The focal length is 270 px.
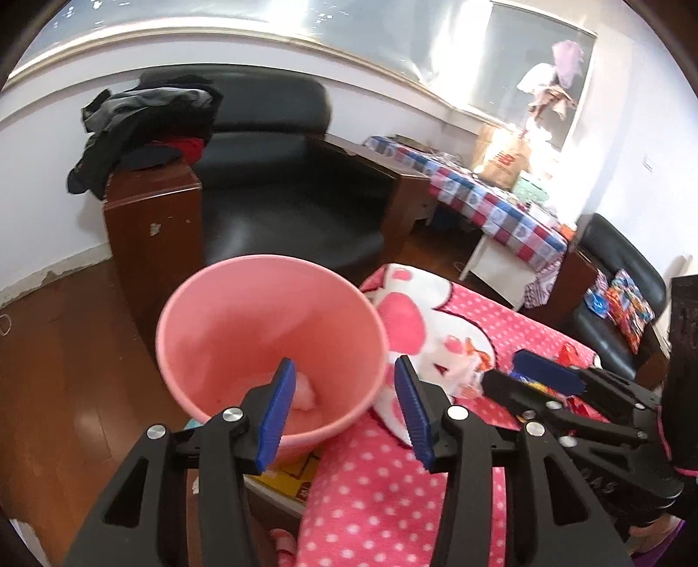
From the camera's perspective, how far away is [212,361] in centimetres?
30.9

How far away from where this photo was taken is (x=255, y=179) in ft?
2.824

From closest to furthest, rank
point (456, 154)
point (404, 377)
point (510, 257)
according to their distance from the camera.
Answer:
point (404, 377)
point (510, 257)
point (456, 154)

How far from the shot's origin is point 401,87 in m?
1.273

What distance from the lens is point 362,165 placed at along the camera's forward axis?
2.579 ft

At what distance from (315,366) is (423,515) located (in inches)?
10.26

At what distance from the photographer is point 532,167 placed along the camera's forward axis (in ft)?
4.443

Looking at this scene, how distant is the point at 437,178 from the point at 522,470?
4.872 feet

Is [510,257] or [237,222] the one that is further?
[510,257]

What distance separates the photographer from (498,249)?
1.230 m

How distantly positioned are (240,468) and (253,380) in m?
0.364

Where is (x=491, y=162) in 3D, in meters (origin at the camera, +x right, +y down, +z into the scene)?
(0.881, -0.815, 1.326)

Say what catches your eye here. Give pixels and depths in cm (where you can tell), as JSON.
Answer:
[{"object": "black leather armchair", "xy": [279, 175], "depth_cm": 91.3}, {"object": "floor", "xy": [66, 349]}, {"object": "white crumpled wad", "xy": [306, 391]}, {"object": "pink dotted blanket", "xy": [375, 489], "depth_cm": 17.2}, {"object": "pink bin", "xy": [271, 323], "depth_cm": 37.3}, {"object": "checked cloth", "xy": [493, 201], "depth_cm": 112.2}]

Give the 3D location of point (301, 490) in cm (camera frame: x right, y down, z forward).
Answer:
(-6.7, 28.6, 31.8)

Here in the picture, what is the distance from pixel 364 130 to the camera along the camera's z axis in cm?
143.1

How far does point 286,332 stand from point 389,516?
0.285m

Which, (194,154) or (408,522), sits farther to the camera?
(194,154)

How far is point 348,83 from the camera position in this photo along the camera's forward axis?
3.534 ft
